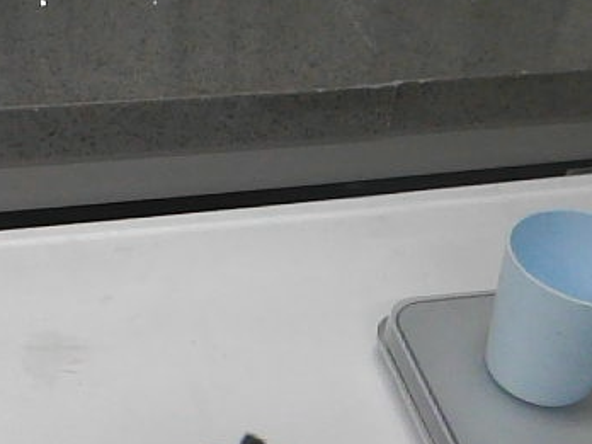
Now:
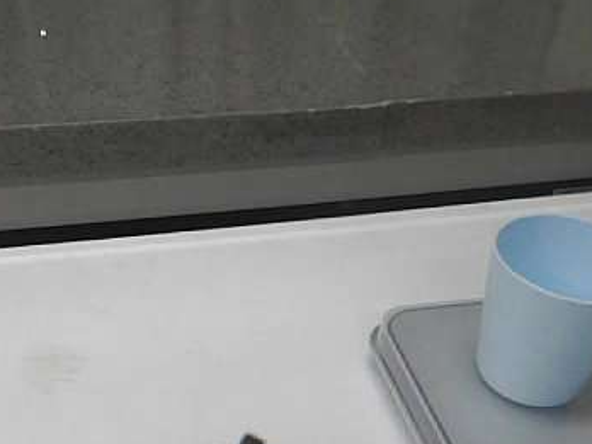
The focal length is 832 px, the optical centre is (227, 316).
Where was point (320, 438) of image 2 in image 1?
[326, 433]
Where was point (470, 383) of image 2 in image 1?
[479, 380]
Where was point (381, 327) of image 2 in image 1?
[389, 319]
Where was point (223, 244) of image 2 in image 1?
[228, 226]
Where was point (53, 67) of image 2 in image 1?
[54, 41]
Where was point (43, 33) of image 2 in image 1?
[43, 3]
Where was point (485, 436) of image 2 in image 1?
[494, 436]
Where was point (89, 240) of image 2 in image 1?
[91, 221]
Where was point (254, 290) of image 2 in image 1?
[259, 275]
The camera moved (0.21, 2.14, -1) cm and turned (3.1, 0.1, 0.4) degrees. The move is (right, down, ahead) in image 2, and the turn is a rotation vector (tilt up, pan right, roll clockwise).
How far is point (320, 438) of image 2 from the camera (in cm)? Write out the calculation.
Same point in image 1: (326, 433)
Lens distortion: small
Corrected for the turn = (326, 433) rotated by (-3.1, -0.1, -0.4) degrees = (326, 479)
Parallax in y = 479 - 438 = 41 px
Pixels from centre = 479 - 316 = 163 px
Depth = (focal length * move down - pixels from centre * move ahead) / parallax = (832 * 2.14 - 163 * (-1)) / 41 = (1780.48 - (-163)) / 41 = 1943.48 / 41 = 47.4 cm
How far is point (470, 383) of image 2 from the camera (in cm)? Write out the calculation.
Same point in image 1: (479, 380)
Lens distortion: small
Corrected for the turn = (479, 380) rotated by (-3.1, -0.1, -0.4) degrees = (479, 424)
Parallax in y = 424 - 383 = 41 px
Pixels from centre = 424 - 316 = 108 px
Depth = (focal length * move down - pixels from centre * move ahead) / parallax = (832 * 2.14 - 108 * (-1)) / 41 = (1780.48 - (-108)) / 41 = 1888.48 / 41 = 46.1 cm
